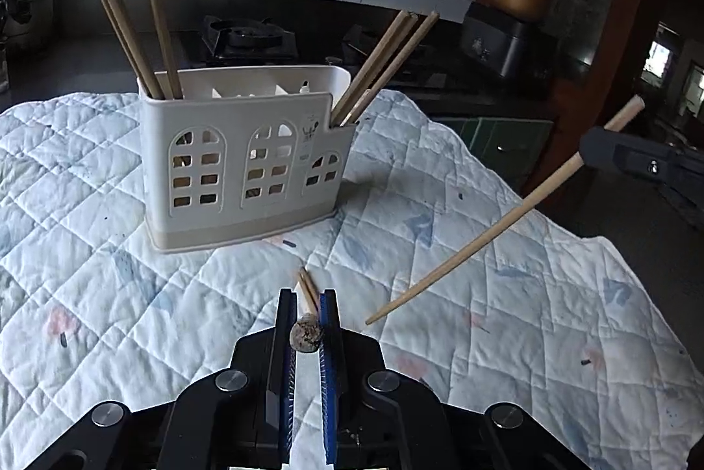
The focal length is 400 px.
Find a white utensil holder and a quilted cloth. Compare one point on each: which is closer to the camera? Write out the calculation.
White utensil holder: at (241, 160), depth: about 31.1 cm
Quilted cloth: at (53, 309), depth: about 25.8 cm
Depths: 25.8 < 31.1
Closer to the camera: quilted cloth
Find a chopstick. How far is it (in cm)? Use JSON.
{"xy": [165, 49], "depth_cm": 22.3}
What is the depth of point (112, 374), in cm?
23.0
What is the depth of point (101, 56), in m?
0.773
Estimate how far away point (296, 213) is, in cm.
38.2
